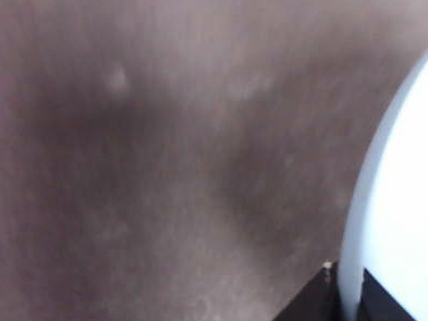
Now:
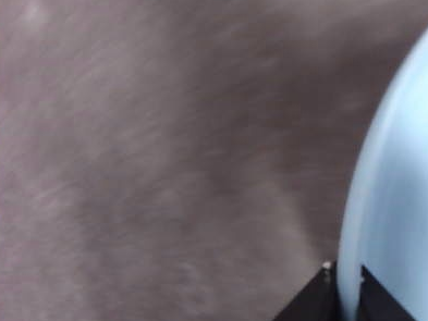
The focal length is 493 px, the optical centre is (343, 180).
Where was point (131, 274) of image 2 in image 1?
[137, 294]
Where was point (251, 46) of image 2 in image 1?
[259, 138]
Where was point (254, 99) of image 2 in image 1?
[256, 176]
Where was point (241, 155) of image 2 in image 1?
[241, 214]
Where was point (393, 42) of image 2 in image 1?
[356, 158]
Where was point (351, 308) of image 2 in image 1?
on the gripper
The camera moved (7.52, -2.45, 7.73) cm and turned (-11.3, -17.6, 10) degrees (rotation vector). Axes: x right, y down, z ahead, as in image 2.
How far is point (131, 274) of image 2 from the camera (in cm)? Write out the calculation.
Same point in image 1: (137, 294)
Lens distortion: small
Without the rotation = (137, 294) rotated by (11.3, 17.6, -10) degrees = (314, 208)
Parallax in x = 314 − 131 = 183 px
Pixels from centre = 314 − 343 = -29 px
Depth = (focal length × move right − pixels from centre × move ahead) ÷ parallax = (493 × 7.52 − (-29) × 7.73) ÷ 183 = (3707.36 − (-224.17)) ÷ 183 = 3931.53 ÷ 183 = 21.5 cm
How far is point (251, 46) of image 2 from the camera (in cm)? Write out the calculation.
Same point in image 1: (259, 138)
Lens distortion: small
Without the rotation = (259, 138) rotated by (11.3, 17.6, -10) degrees = (396, 40)
Parallax in x = 396 − 251 = 145 px
Pixels from centre = 396 − 343 = 53 px
Depth = (focal length × move right − pixels from centre × move ahead) ÷ parallax = (493 × 7.52 − 53 × 7.73) ÷ 145 = (3707.36 − 409.69) ÷ 145 = 3297.67 ÷ 145 = 22.7 cm
